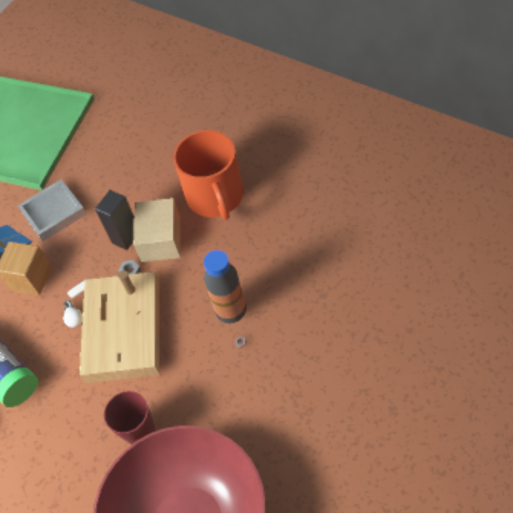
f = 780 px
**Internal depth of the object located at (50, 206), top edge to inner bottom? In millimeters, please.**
13 millimeters

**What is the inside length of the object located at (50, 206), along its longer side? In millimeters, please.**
64 millimeters

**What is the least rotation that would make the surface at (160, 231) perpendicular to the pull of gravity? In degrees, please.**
0°

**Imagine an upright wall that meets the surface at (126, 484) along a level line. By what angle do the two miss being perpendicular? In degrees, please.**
54°

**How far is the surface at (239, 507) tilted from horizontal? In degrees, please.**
39°

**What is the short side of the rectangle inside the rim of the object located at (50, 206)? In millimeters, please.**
57 millimeters

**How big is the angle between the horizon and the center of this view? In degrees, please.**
57°

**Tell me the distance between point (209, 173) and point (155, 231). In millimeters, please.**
149 millimeters

